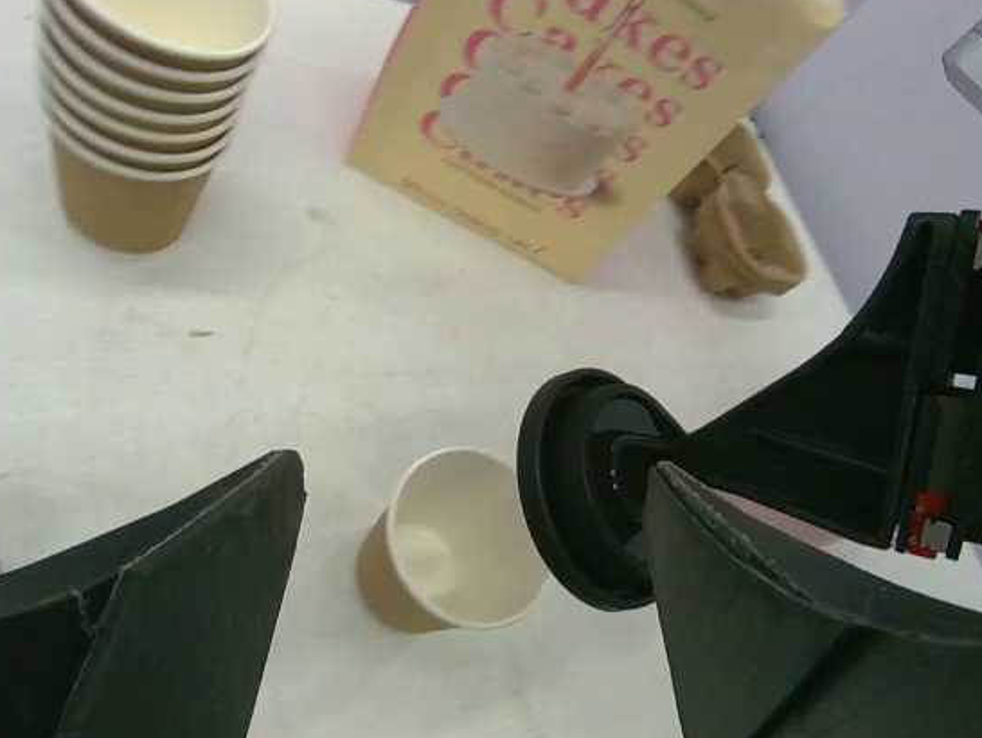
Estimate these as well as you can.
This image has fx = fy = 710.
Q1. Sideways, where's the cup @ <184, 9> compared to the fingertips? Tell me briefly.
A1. Roughly 13.0cm to the left for the cup @ <184, 9>.

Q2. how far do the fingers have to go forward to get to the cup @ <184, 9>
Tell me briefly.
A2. Roughly 22.9cm.

